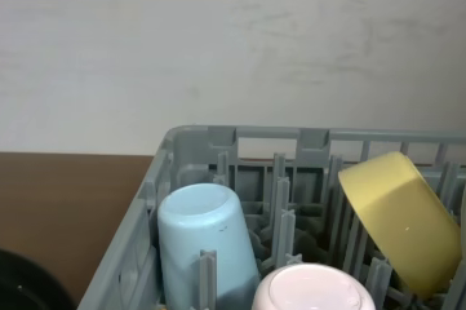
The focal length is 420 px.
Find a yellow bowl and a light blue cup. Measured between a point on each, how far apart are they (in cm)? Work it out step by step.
Yellow bowl: pixel (405, 218), depth ≈ 27.6 cm
Light blue cup: pixel (202, 222), depth ≈ 26.8 cm
Difference across the image ≈ 13.4 cm
Depth difference = 27.6 - 26.8 = 0.8 cm
Total distance = √(difference across the image² + depth difference²) = √(13.4² + 0.8²) = 13.4 cm
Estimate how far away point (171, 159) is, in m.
0.399
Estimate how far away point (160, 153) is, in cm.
37.7
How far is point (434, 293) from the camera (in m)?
0.285
